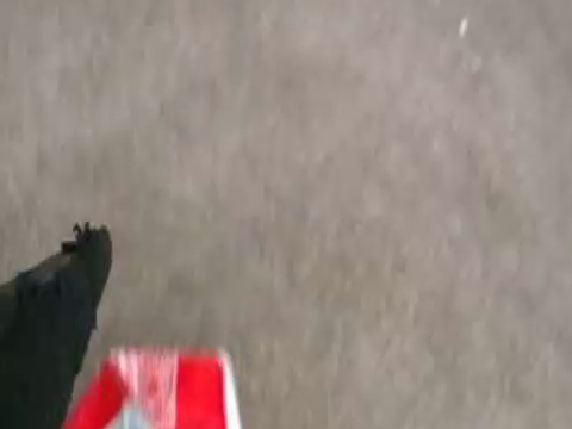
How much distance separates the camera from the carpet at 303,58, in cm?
38.3 cm
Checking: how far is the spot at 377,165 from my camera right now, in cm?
38.1 cm
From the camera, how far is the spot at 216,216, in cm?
30.7 cm
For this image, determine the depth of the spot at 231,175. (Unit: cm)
32.1 cm
